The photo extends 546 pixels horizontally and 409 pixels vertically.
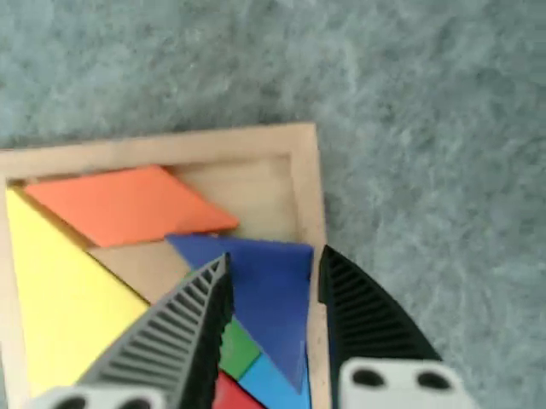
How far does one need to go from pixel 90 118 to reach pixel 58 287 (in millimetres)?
59

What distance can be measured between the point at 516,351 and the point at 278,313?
8.5 centimetres

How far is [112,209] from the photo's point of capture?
130 mm

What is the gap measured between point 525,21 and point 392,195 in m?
0.070

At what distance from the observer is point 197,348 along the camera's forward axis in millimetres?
86

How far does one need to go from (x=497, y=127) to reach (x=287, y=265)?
0.272 feet

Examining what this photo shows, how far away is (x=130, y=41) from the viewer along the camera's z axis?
0.442 ft

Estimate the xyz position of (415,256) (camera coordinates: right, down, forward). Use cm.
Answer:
(5.2, 1.9, 13.4)

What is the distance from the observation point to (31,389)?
13.9 cm

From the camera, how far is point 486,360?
0.136 m

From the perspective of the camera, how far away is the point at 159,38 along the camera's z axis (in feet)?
0.439

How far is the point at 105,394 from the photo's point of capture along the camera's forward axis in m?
0.071

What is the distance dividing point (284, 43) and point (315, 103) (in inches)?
0.88

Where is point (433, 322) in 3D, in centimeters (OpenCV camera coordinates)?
(5.9, 4.3, 13.6)

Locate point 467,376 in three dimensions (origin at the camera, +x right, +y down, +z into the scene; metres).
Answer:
(0.071, 0.062, 0.137)

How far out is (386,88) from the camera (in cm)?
12.9

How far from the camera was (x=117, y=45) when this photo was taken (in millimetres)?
135

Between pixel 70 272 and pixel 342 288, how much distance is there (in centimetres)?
9.0
